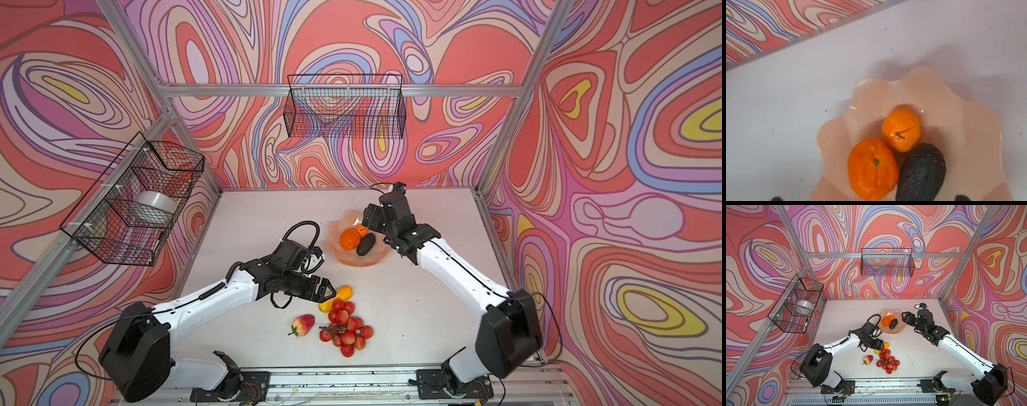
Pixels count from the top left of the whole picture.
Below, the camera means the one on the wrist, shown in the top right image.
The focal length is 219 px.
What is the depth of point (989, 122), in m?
0.235
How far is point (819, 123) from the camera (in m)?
0.434
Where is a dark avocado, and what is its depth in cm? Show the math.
Pixel: (920, 181)
Endpoints: (900, 175), (940, 189)
Size in the image = √((940 - 900)² + (189 - 175)²) = 42 px
Real size ≈ 4.8 cm
Distance from the camera = focal length · real size / size in the image = 219 · 4.8 / 42 = 25.0 cm
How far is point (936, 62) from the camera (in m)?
0.363
